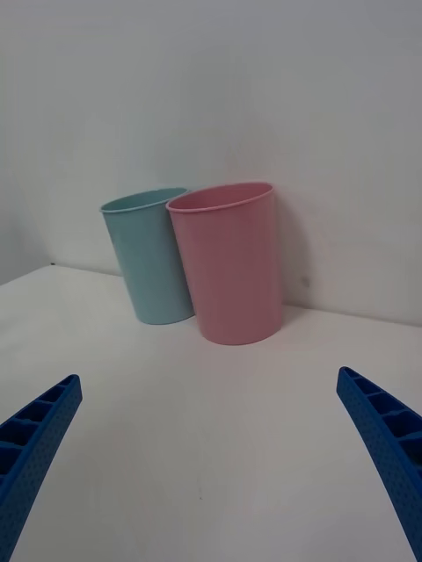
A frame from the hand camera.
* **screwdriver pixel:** not visible
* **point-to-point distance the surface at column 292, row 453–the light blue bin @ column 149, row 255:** 374 mm
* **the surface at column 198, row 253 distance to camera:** 489 mm
